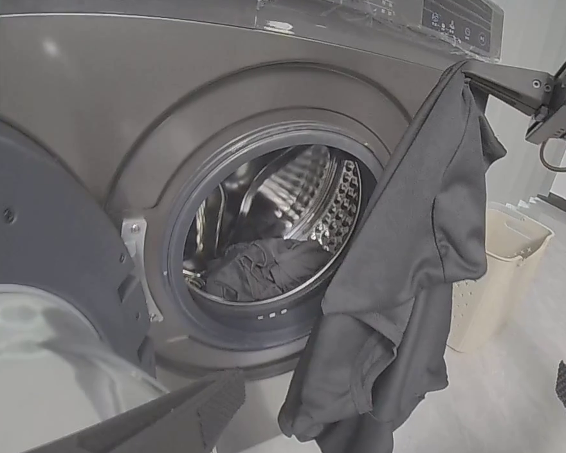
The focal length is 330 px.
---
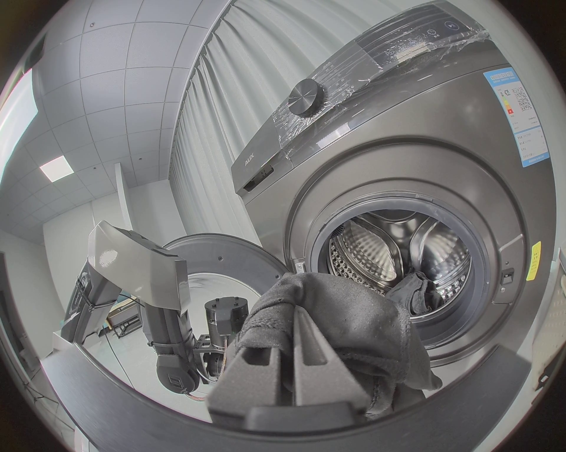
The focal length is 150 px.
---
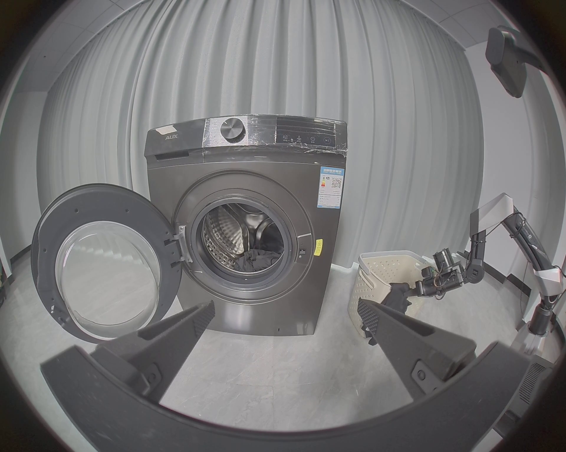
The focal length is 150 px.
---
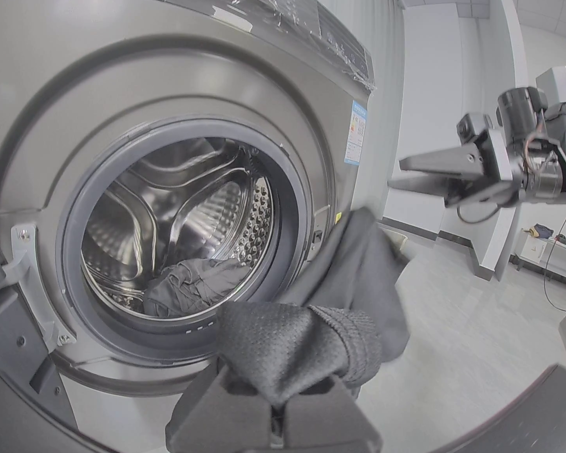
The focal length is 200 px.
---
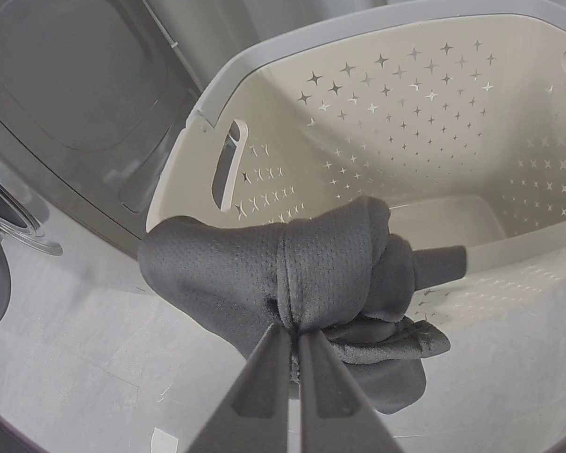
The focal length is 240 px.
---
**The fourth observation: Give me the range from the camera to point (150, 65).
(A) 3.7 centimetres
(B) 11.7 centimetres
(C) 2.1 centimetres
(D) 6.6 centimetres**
(B)

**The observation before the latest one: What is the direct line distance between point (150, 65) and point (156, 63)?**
0.5 centimetres

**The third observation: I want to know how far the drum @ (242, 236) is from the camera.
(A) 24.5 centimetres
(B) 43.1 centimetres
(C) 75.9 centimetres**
(C)

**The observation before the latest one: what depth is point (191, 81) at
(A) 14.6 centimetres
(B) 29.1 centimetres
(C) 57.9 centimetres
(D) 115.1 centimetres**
(A)

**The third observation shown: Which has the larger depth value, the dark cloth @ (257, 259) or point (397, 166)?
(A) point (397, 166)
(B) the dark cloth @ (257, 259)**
(A)

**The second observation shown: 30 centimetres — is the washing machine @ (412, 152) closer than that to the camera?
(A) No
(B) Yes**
(B)

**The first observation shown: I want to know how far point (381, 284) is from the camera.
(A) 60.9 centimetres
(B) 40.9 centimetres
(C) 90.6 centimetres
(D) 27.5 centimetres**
(D)

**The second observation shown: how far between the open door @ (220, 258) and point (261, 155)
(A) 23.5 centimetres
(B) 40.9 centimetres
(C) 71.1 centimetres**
(A)

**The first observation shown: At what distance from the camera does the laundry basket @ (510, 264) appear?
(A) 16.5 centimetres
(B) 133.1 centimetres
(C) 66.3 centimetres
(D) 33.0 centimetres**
(C)

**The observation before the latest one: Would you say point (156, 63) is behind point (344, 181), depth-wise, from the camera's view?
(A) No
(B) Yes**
(A)

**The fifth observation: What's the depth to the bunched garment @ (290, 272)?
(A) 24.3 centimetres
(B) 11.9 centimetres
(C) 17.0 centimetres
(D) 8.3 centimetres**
(D)

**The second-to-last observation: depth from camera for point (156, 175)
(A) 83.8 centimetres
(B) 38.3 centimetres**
(B)

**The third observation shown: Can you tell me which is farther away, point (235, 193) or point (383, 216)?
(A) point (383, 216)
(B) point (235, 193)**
(A)

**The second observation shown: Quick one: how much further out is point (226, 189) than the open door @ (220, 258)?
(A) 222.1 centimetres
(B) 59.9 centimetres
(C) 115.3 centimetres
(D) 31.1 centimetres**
(C)

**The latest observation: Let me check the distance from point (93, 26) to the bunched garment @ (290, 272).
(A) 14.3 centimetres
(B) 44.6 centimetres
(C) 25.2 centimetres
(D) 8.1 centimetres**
(B)

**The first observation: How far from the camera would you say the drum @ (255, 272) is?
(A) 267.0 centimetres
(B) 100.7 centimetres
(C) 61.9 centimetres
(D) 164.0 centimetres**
(C)

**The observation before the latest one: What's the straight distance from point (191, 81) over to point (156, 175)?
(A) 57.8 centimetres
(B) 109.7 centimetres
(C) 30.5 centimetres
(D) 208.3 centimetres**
(C)

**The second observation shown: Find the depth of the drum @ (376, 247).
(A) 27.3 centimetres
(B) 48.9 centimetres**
(B)

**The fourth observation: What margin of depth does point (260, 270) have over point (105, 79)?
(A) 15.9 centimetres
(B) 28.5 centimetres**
(B)

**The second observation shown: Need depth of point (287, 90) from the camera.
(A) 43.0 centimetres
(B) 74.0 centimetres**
(B)

